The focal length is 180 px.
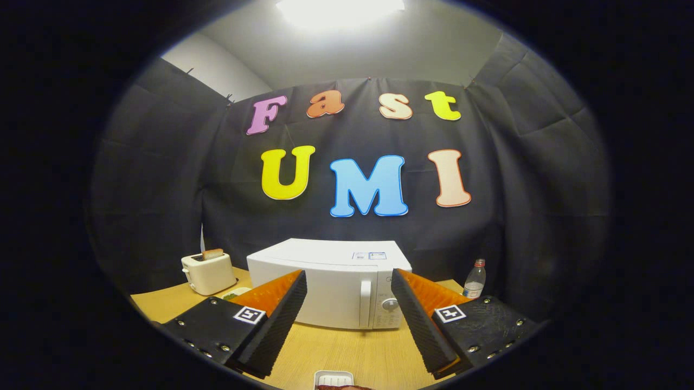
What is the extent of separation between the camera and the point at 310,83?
36.16 inches

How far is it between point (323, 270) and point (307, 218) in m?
0.497

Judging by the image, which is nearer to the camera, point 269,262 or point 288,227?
point 269,262

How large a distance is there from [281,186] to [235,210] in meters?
0.323

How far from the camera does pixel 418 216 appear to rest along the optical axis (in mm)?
694

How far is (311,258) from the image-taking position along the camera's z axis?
39.6 centimetres

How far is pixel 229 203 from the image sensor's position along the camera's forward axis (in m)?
0.833

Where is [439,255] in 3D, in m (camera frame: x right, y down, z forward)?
(0.361, 0.253, 0.635)

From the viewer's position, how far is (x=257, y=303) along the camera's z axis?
8.2cm

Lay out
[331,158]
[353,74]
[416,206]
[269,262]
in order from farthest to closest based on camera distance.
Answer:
[353,74] > [331,158] > [416,206] > [269,262]

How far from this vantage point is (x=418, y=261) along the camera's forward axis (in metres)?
0.655

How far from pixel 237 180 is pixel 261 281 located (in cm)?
75.1

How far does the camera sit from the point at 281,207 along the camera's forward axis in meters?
0.824

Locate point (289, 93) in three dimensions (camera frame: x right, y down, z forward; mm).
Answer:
(-414, -832, 917)

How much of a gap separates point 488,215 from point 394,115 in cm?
71.1

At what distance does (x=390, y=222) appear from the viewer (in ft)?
2.380

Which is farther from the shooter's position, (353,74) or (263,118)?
(353,74)

